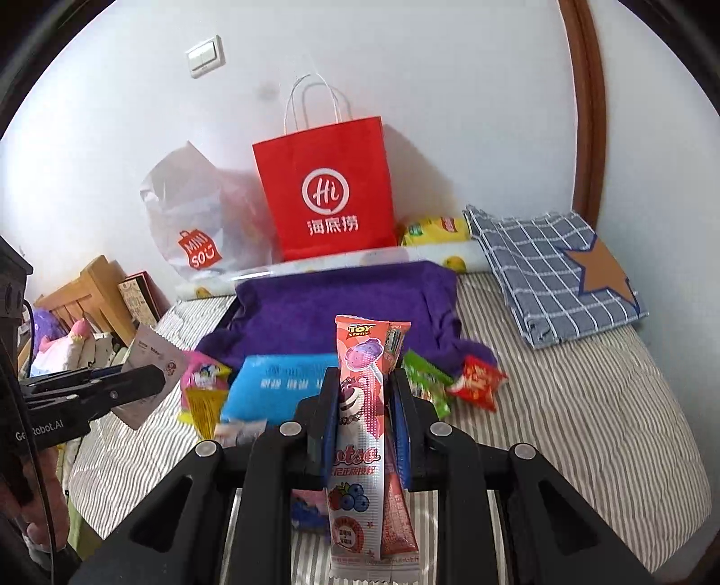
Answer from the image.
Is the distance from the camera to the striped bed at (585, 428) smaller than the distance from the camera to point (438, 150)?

yes

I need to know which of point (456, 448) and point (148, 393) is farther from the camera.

Of point (456, 448) and point (148, 393), the one farther from the camera is point (148, 393).

